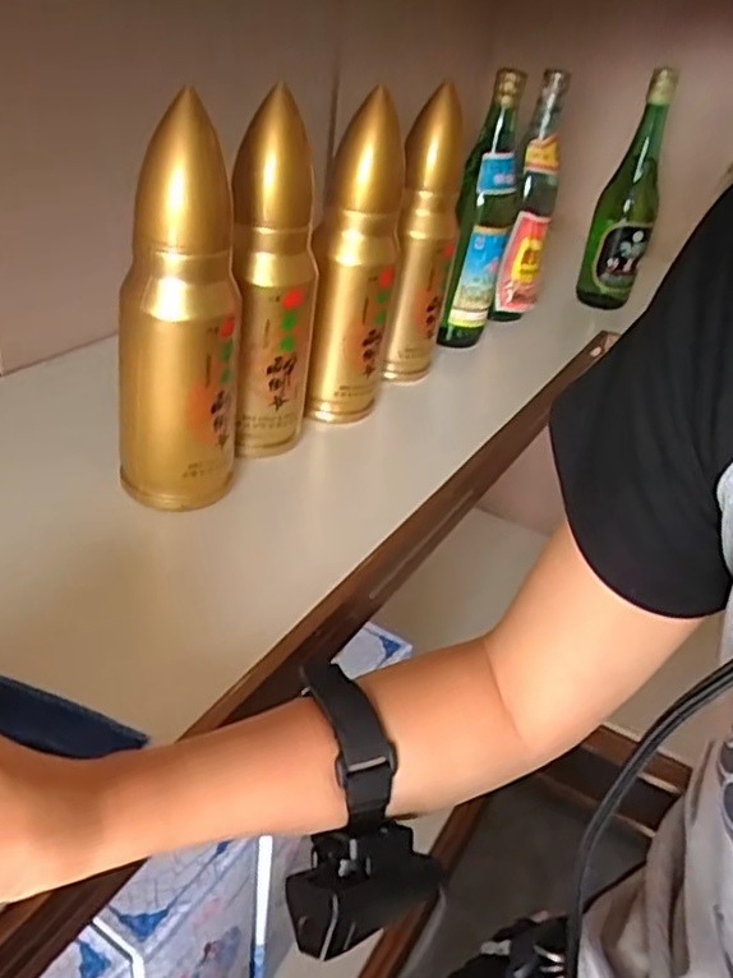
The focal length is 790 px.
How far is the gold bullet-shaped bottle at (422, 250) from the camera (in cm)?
67.8
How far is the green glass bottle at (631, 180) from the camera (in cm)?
94.0
